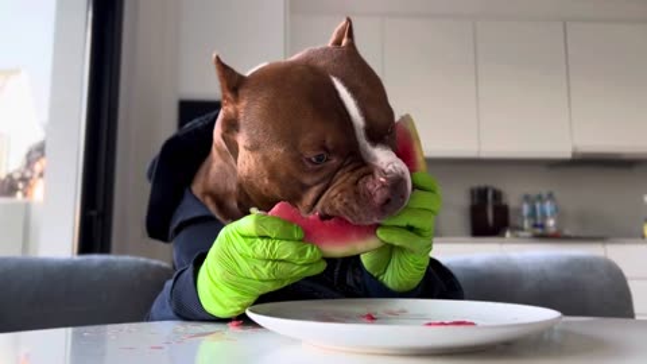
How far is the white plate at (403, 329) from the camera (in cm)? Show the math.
Opposite edges: (248, 317), (561, 317)
Actual size: about 29.9 cm
Size in the image = 561 - 248 = 313 px
Focal length: about 620 px
Distance from the camera = focal length * actual size / size in the image = 620 * 29.9 / 313 = 59.2 cm
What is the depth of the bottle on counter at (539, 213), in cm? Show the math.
Opposite edges: (539, 193), (539, 232)
Actual size: about 23.9 cm
Size in the image = 232 - 193 = 39 px
Distance from the camera = focal length * actual size / size in the image = 620 * 23.9 / 39 = 379.9 cm
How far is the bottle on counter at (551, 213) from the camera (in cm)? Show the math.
Opposite edges: (550, 191), (552, 235)
Actual size: about 26.8 cm
Size in the image = sqrt((552 - 550)^2 + (235 - 191)^2) = 44 px
Distance from the camera = focal length * actual size / size in the image = 620 * 26.8 / 44 = 377.6 cm
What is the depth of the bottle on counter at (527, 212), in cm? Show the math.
Opposite edges: (527, 193), (528, 231)
Actual size: about 23.2 cm
Size in the image = sqrt((528 - 527)^2 + (231 - 193)^2) = 38 px
Distance from the camera = focal length * actual size / size in the image = 620 * 23.2 / 38 = 378.5 cm
